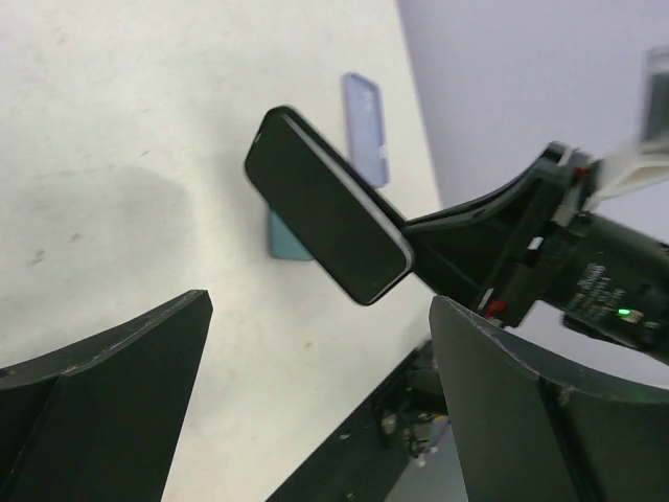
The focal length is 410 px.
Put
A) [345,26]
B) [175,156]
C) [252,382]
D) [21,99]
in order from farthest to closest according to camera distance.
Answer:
[345,26], [252,382], [175,156], [21,99]

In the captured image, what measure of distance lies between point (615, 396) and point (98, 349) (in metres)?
0.099

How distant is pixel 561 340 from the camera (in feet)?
2.425

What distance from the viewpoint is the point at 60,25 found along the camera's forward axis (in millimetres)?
279

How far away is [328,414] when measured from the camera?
0.455 m

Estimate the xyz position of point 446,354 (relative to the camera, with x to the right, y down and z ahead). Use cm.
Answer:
(3.7, 3.1, 13.1)

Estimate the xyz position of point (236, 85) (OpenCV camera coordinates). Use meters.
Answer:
(-0.093, -0.166, 0.399)

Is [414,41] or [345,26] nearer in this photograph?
[345,26]

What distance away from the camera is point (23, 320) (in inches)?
9.70

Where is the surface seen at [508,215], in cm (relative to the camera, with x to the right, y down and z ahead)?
(9.4, -2.1, 21.9)

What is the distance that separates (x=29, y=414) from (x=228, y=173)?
0.336 metres

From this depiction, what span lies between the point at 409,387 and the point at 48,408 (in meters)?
0.547

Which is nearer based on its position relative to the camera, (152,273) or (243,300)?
(152,273)

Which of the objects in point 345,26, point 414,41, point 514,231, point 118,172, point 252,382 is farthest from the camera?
point 414,41

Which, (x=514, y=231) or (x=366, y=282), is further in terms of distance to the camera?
(x=366, y=282)

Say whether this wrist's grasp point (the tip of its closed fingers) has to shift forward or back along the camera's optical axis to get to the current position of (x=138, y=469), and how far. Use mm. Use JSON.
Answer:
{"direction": "back", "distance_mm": 51}

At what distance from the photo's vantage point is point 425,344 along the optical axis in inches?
25.36

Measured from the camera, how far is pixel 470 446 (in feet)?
0.354

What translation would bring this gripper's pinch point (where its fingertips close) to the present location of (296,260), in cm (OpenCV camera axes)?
(-3.3, -1.2, 28.9)

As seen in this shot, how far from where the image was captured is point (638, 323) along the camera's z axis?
0.206 m

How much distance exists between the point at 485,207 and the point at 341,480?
36.6 centimetres

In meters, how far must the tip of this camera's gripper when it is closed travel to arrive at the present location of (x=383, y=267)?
0.133

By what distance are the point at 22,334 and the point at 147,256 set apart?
0.094 metres

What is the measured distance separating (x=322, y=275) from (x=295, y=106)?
194 millimetres

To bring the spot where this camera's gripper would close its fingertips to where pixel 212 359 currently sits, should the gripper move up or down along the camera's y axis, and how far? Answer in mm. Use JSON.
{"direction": "down", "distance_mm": 70}

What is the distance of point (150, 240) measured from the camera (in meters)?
0.314

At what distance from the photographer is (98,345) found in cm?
9.3
